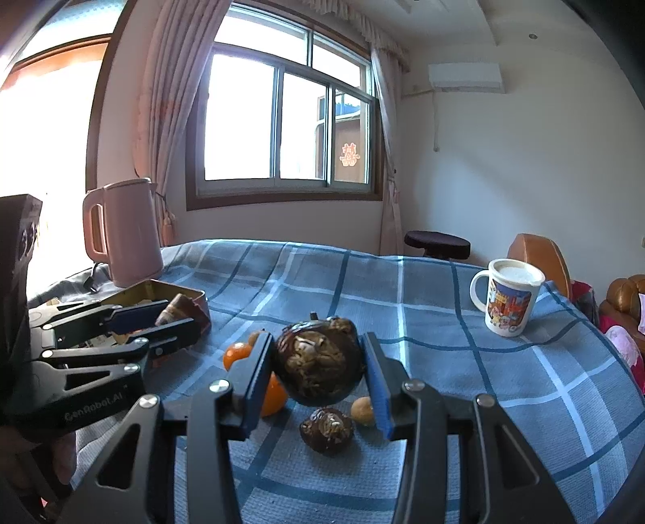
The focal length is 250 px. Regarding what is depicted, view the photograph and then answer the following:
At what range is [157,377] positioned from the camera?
8.09 inches

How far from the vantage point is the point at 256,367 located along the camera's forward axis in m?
0.09

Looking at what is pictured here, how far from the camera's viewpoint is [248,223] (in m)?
1.42

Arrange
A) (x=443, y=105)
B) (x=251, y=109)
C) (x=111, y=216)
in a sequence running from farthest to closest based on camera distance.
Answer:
(x=443, y=105), (x=251, y=109), (x=111, y=216)

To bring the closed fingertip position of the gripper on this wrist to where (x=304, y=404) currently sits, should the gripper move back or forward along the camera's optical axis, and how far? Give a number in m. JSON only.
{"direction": "back", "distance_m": 0.028}

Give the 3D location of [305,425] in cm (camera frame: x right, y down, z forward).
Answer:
(-0.7, 11.0, 15.8)

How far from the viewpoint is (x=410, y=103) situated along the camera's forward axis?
2.04 metres

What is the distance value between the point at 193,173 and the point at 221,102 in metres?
0.50

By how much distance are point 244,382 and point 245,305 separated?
30.4 centimetres

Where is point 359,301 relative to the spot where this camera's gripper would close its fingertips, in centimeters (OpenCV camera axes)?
(7.0, 0.4, 25.7)

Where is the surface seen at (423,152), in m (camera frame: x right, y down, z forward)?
(1.132, -1.287, 2.152)

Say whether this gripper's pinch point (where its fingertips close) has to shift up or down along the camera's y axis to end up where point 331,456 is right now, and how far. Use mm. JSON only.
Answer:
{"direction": "down", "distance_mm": 96}

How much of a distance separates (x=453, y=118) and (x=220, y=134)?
7.019ft

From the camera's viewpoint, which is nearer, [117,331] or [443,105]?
[117,331]

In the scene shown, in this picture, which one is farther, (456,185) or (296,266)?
(456,185)

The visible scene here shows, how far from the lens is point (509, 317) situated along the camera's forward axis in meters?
0.27

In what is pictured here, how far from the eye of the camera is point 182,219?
1119mm

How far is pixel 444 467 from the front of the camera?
0.132ft

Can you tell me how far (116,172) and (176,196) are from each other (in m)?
0.35

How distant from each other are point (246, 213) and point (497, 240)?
2.18m

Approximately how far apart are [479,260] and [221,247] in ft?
7.77

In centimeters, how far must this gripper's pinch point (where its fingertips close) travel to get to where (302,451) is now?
9.8

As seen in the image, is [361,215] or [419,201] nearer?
[361,215]

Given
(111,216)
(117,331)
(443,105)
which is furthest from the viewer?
(443,105)

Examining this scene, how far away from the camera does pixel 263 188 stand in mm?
1486

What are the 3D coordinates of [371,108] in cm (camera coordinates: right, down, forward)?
(55.5, -164.7, 196.9)

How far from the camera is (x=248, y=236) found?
1.45 m
